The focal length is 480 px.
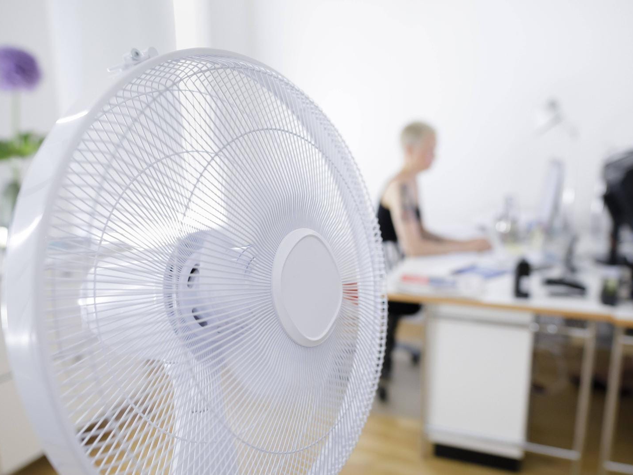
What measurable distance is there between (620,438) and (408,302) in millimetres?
1000

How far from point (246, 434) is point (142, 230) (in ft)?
0.66

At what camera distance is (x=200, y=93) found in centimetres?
39

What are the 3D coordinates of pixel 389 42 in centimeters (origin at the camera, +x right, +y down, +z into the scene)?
(47, -127, 310)

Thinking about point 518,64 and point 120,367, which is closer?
point 120,367

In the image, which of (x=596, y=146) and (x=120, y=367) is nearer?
(x=120, y=367)

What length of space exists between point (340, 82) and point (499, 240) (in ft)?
5.11

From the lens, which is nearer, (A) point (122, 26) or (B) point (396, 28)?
(A) point (122, 26)

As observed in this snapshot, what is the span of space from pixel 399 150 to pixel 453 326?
67.6 inches

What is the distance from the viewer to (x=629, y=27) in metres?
2.60

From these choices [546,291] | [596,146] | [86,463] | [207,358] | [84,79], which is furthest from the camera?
[596,146]

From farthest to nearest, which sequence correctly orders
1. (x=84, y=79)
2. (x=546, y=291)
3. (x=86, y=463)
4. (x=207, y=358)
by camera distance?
(x=84, y=79), (x=546, y=291), (x=207, y=358), (x=86, y=463)

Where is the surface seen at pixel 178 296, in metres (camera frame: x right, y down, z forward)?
(-0.11, 0.05, 0.38)

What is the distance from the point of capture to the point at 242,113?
1.41ft

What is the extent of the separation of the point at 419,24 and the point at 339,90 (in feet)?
2.13

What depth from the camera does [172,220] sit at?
14.8 inches

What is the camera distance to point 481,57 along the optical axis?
2.91 m

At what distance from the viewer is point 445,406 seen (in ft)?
5.84

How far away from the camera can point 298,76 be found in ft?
11.1

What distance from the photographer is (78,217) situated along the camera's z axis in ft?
1.02

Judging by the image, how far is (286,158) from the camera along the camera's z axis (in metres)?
0.47

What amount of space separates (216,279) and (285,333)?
8cm

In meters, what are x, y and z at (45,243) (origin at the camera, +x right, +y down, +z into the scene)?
(-0.16, 0.00, 0.27)
